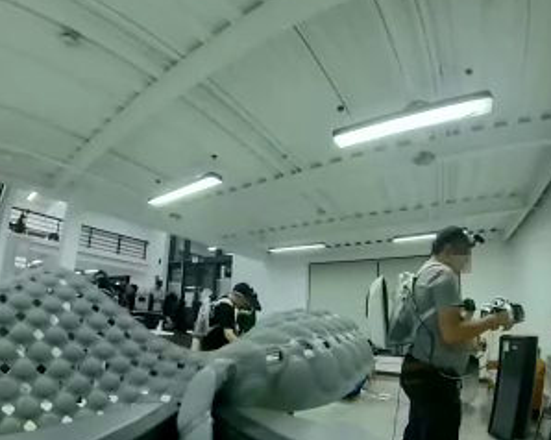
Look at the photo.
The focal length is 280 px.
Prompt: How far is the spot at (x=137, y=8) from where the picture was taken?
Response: roughly 1.370 m

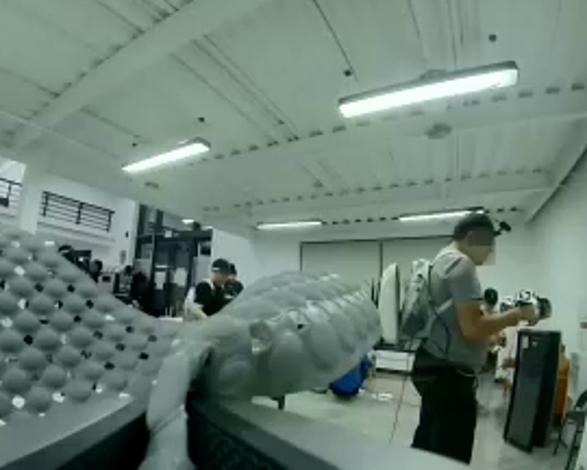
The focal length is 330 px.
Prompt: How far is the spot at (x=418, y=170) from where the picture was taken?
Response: roughly 3.892 m

